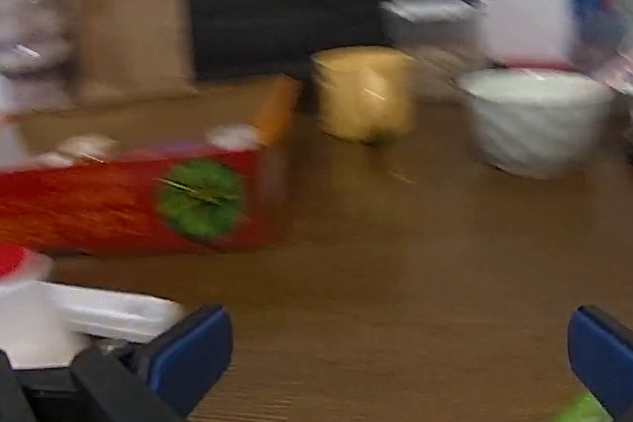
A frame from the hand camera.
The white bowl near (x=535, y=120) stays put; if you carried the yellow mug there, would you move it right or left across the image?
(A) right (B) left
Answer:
A
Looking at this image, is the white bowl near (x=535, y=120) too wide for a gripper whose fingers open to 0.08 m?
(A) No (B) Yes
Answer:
B
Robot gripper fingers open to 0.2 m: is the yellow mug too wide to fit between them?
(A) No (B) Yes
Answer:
A
